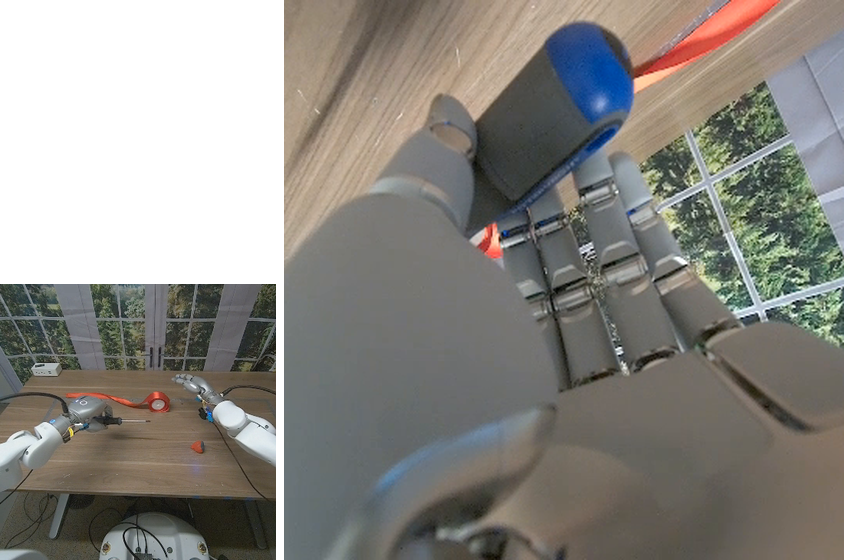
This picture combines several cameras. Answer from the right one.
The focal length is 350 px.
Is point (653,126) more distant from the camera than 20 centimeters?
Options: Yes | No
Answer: Yes
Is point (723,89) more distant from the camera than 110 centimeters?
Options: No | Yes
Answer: No
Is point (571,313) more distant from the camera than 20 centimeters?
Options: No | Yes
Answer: No
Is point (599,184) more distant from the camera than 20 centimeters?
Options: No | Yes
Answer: No
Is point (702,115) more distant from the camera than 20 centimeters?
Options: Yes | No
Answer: Yes
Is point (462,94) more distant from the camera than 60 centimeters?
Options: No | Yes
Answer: No
